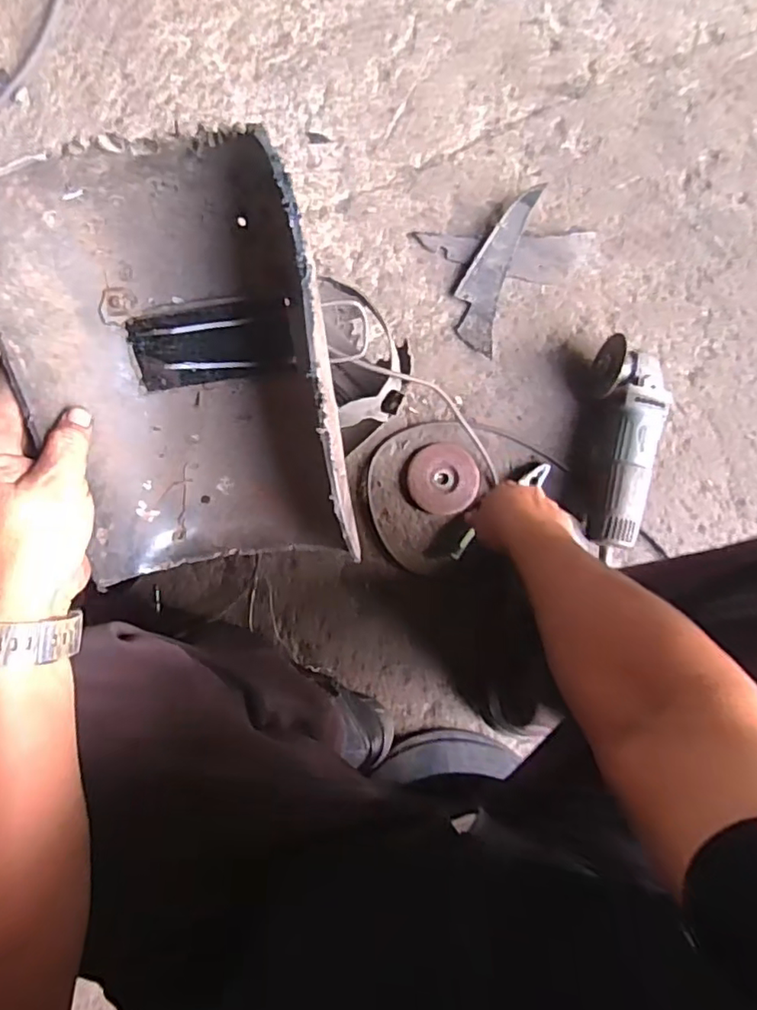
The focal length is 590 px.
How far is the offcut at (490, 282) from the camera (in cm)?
79.1
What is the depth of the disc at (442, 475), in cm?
79.3
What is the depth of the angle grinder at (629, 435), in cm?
73.7
